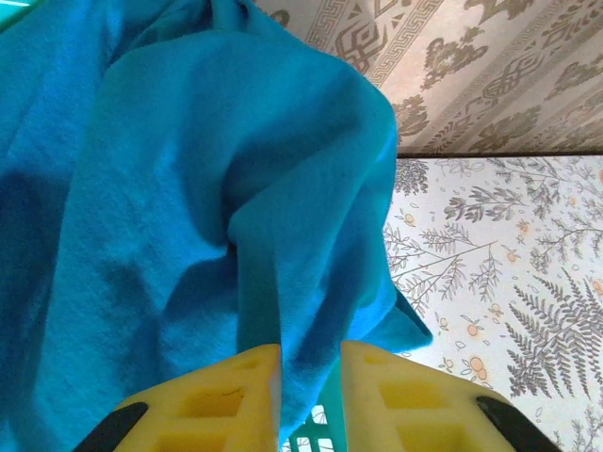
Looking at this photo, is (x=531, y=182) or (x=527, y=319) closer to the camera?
(x=527, y=319)

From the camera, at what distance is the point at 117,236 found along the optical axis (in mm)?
101

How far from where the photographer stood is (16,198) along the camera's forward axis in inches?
4.96

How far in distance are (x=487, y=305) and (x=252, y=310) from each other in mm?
250

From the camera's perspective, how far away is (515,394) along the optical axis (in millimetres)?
266

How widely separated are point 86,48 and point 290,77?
7.8 centimetres

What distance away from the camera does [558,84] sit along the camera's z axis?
0.30m

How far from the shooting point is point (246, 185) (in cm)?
11.6

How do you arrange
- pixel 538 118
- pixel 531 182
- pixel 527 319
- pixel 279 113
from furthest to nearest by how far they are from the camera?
pixel 531 182
pixel 538 118
pixel 527 319
pixel 279 113

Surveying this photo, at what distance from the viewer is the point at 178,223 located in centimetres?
10.9

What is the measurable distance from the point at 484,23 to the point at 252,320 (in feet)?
0.73

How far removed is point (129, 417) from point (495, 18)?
0.850 ft

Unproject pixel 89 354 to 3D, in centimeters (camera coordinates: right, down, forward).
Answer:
(-5.7, 3.4, 9.7)

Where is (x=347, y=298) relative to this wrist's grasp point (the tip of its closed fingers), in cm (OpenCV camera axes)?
(1.0, -1.4, 1.0)

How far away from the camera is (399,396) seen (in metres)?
0.07

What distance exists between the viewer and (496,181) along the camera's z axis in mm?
355

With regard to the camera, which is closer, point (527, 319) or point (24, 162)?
point (24, 162)

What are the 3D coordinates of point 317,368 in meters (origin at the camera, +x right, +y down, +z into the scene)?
(0.003, 0.038, 0.098)

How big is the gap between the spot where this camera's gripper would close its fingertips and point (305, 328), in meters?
0.009

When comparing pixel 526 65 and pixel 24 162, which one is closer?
pixel 24 162

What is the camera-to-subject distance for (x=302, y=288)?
9.8 centimetres

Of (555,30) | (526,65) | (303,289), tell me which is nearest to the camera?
(303,289)

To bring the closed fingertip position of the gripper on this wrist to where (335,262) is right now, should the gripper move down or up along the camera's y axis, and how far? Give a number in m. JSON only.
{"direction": "up", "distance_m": 0.024}

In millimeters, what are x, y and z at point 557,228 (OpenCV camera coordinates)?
(252, 2, 362)

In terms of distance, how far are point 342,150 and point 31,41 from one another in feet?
0.37

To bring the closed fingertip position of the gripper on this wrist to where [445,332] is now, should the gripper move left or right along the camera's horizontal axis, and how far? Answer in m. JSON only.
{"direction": "right", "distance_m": 0.100}

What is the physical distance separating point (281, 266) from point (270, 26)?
3.74 inches
